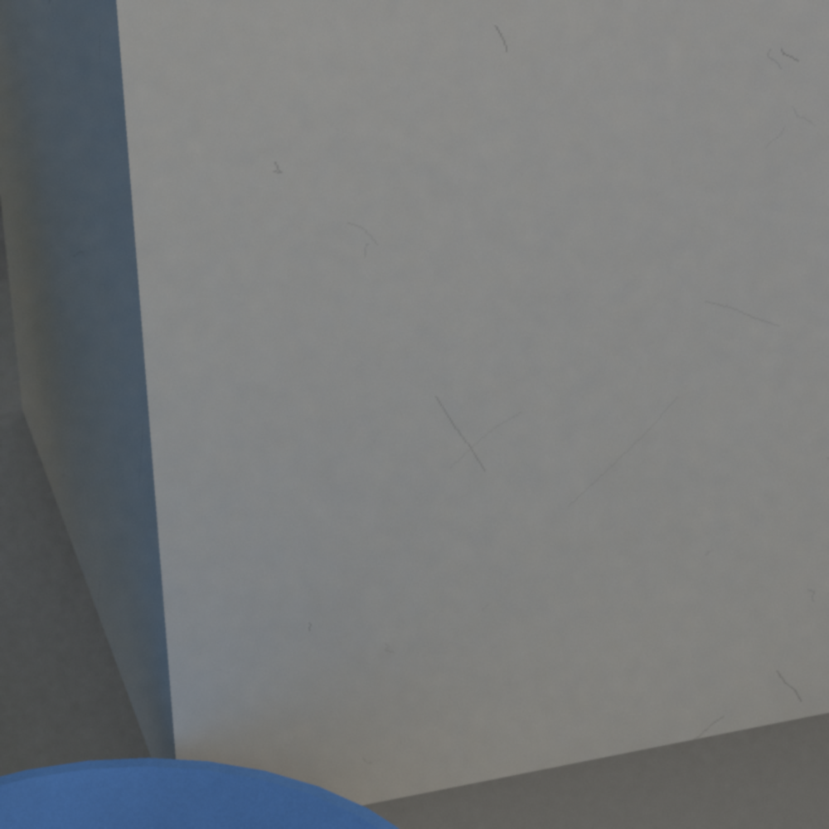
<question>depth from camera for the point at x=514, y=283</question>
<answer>0.55 metres</answer>
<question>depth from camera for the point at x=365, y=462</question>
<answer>0.56 metres</answer>
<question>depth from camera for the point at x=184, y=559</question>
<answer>0.55 metres</answer>
